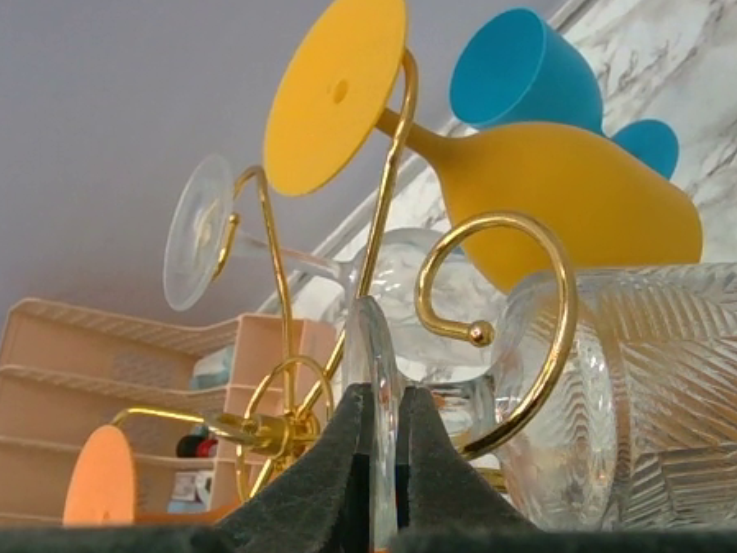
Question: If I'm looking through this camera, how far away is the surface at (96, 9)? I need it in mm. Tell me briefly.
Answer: It's roughly 633 millimeters from the lens.

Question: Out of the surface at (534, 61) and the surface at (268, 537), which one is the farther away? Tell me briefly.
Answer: The surface at (534, 61) is further.

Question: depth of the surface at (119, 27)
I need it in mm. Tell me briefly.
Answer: Around 651 millimeters.

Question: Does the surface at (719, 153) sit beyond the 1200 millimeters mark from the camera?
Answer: Nope.

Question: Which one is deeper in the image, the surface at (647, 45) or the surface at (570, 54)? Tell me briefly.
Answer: That's the surface at (647, 45).

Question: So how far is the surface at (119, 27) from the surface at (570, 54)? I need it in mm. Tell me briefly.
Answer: Around 406 millimeters, point to point.

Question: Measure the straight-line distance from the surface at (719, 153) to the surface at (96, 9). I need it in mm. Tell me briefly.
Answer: Around 520 millimeters, point to point.

